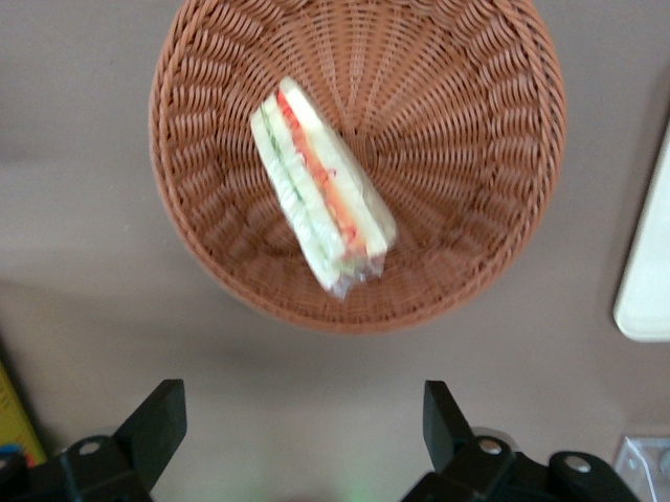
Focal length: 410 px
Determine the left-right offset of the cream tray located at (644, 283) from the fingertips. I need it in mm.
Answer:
right: 303
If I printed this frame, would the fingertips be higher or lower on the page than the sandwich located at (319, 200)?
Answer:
lower
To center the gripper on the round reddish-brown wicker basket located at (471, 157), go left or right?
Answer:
right
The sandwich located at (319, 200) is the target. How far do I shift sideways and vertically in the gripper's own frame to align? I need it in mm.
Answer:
right: 1, then up: 71
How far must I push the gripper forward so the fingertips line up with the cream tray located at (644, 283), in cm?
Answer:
21.7
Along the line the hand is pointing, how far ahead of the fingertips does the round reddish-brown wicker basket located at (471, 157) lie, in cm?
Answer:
18.1
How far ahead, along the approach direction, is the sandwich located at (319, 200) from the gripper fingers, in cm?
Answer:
10.5
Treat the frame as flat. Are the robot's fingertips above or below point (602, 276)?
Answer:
below
